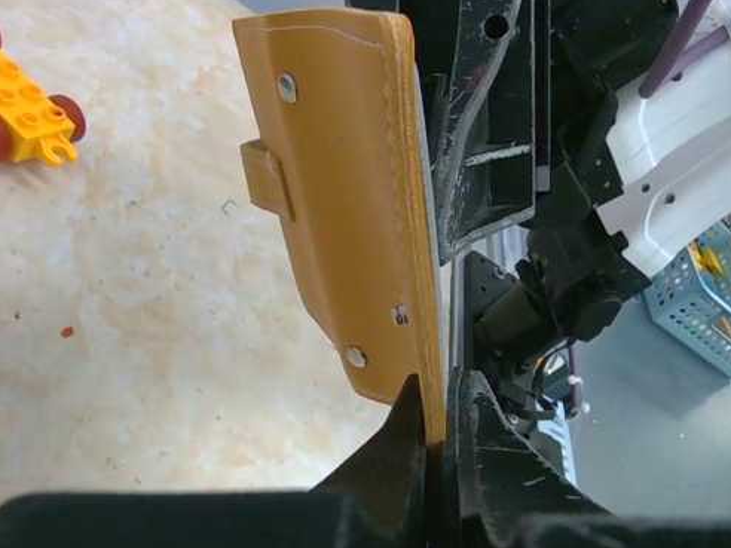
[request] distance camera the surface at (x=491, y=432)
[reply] 10.1 cm
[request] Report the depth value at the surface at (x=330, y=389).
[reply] 40.7 cm
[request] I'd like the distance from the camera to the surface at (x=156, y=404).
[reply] 33.2 cm
